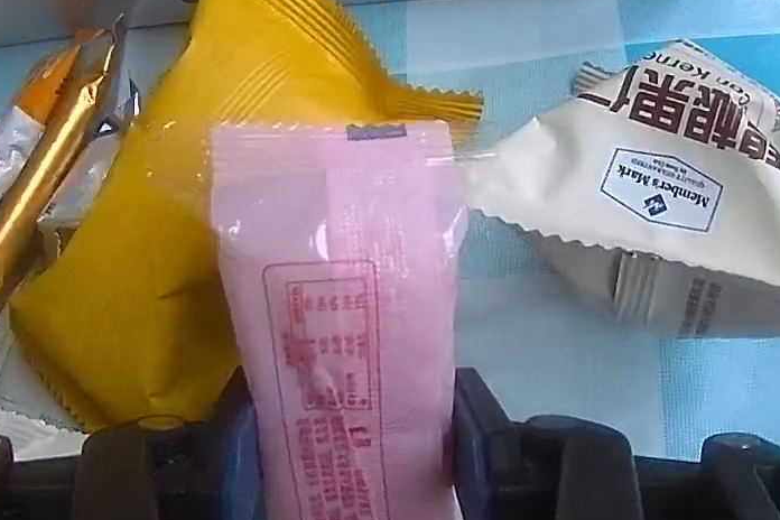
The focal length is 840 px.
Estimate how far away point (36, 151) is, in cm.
21.1
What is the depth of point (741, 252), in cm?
12.6
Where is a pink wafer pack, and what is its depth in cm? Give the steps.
Position in the image: (340, 229)
Opposite edges: (245, 370), (453, 367)
Apparent span = sqrt((453 - 245)^2 + (370 - 367)^2) = 208 px
Actual span ≈ 3.0 cm
Depth = focal length * actual span / apparent span = 840 * 3.0 / 208 = 12.1 cm
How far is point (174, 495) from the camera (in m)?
0.092
